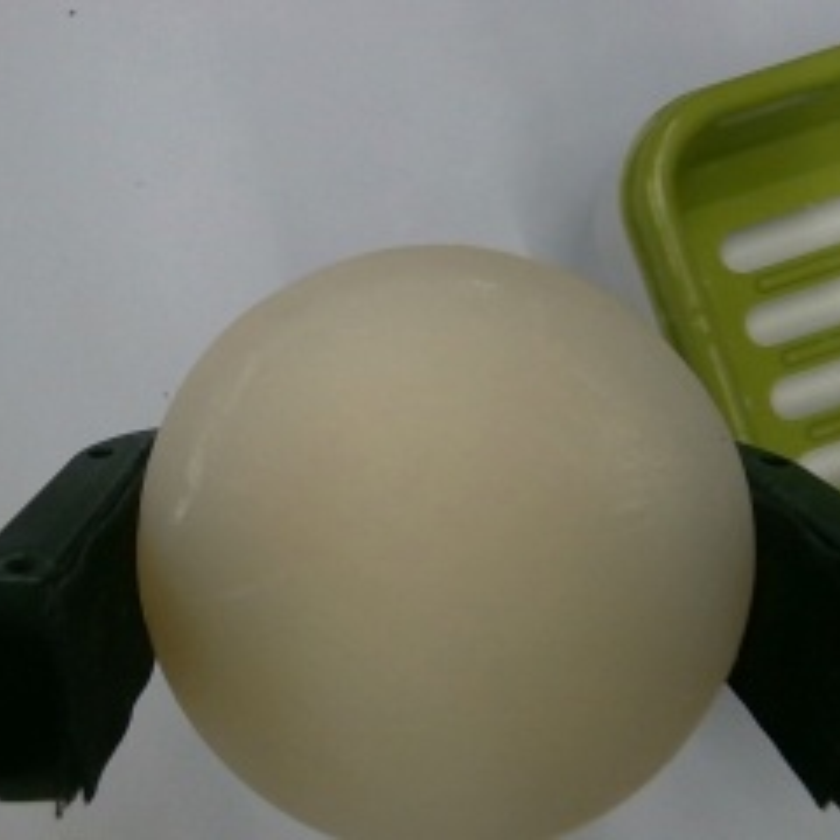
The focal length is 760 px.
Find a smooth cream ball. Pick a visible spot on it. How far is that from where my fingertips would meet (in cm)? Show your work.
Where the fingertips would meet: at (409, 463), depth ≈ 11.2 cm
Smooth cream ball: at (446, 516), depth ≈ 7.1 cm
Forward = object depth - fingertip depth = 7.1 - 11.2 = -4.1 cm
Right of the fingertips ≈ 0.0 cm
Down from the fingertips ≈ 0.2 cm
Distance = sqrt(forward^2 + right^2 + down^2) = sqrt((-4.1)^2 + 0.0^2 + 0.2^2) = 4.1 cm
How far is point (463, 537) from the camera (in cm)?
7.1
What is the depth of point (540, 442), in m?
0.071
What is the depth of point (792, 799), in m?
0.172
